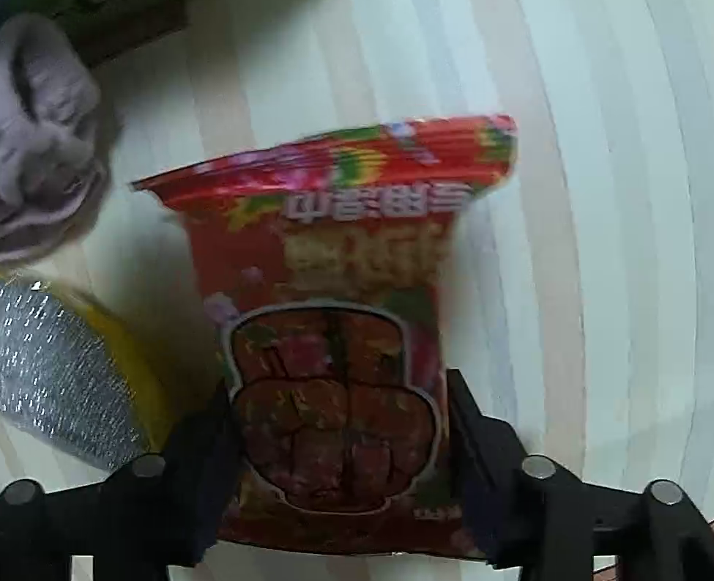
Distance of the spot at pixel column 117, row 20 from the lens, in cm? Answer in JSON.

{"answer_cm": 9.4}

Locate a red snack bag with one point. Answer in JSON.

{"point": [346, 323]}

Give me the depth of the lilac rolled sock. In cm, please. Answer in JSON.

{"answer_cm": 8.0}

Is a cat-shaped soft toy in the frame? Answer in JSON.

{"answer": false}

